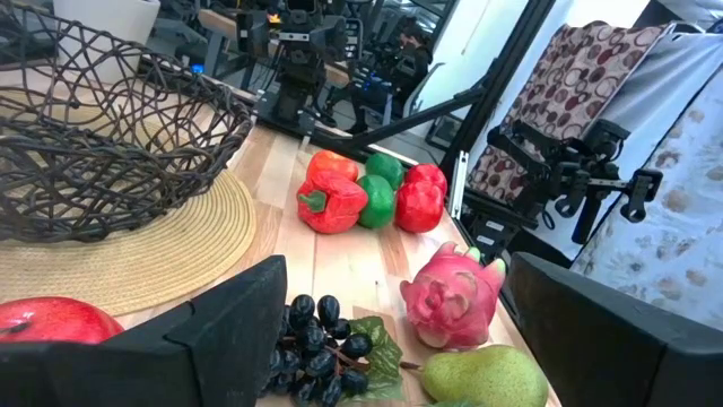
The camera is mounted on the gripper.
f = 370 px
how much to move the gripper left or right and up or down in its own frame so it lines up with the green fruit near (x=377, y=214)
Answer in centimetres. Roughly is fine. Move the gripper 1 centimetre to the right and 13 centimetres down.
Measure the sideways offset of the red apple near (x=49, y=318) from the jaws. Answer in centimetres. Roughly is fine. Maybe 15 centimetres to the left.
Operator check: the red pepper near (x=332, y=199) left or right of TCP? Should be left.
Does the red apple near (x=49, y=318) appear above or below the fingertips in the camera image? In the camera image, the red apple near (x=49, y=318) is below the fingertips.
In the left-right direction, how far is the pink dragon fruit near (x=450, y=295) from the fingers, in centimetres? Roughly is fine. 6 centimetres to the right, more or less.
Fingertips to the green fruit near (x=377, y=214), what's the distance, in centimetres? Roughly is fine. That's about 40 centimetres.
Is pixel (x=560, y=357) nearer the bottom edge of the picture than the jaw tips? Yes.
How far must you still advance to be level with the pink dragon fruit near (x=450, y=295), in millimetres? 183 millimetres from the fingertips.
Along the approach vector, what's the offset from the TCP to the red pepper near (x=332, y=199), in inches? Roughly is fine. 13 inches in the pointing direction.
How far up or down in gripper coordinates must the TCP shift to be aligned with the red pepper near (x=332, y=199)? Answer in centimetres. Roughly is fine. The gripper's vertical error to the red pepper near (x=332, y=199), expressed in its own frame, is 9 centimetres down.
